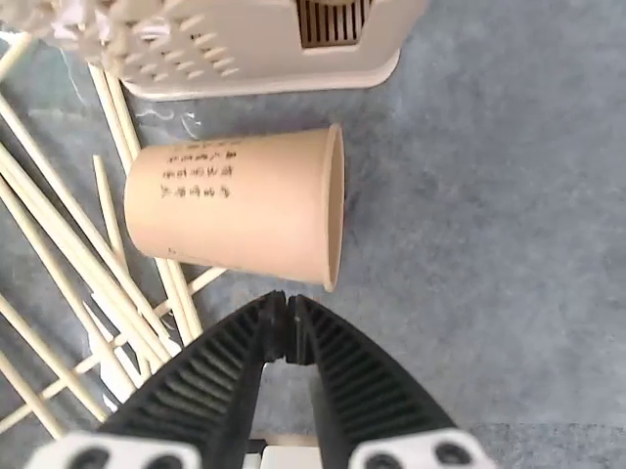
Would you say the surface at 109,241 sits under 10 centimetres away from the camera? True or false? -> false
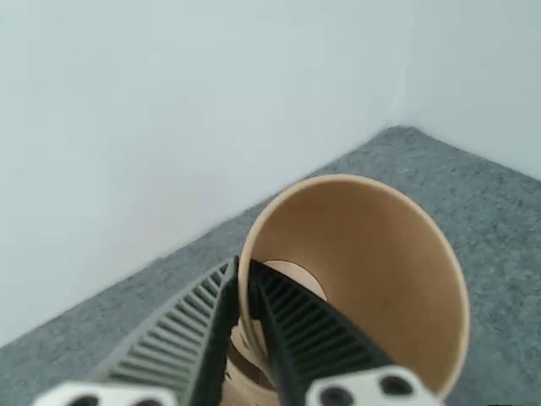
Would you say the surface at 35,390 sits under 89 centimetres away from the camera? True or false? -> true
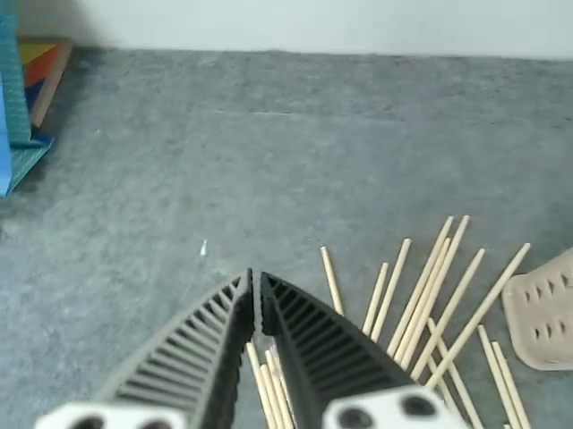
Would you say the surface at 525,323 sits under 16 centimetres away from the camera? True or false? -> false
